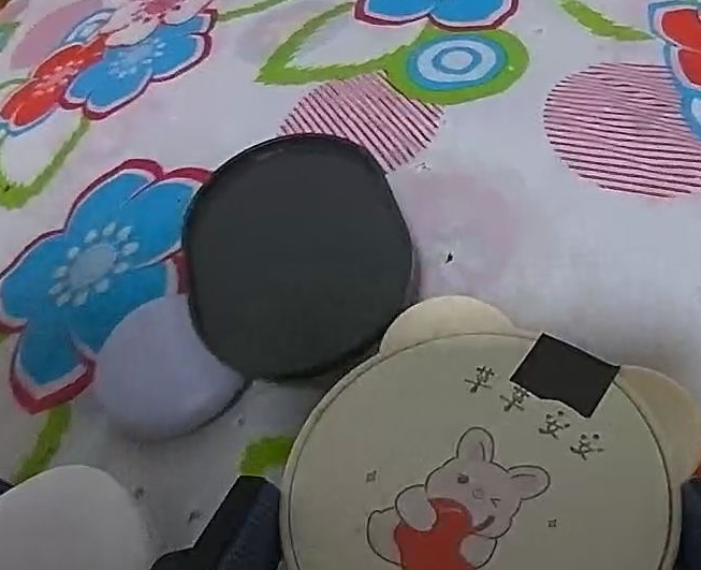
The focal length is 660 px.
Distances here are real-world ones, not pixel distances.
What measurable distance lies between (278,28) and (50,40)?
0.518 ft

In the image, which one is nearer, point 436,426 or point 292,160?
point 436,426

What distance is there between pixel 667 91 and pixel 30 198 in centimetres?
23.1

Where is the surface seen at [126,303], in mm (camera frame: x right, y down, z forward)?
(-66, 5, 185)

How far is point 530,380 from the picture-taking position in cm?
12.2

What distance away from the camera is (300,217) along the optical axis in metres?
0.16

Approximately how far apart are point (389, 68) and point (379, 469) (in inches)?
6.03

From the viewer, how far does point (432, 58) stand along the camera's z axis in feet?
0.73

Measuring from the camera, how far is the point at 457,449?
0.12 metres

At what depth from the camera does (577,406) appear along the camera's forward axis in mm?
117

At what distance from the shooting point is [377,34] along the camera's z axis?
241 millimetres

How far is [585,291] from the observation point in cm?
15.1

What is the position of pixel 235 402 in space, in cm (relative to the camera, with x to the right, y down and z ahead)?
(-2.8, 2.8, 15.6)

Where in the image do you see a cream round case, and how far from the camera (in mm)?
(480,517), 108 mm

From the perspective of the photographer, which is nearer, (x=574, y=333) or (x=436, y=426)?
(x=436, y=426)

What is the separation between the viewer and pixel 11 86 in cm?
30.7

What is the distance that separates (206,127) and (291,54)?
46mm

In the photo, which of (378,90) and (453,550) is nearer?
(453,550)
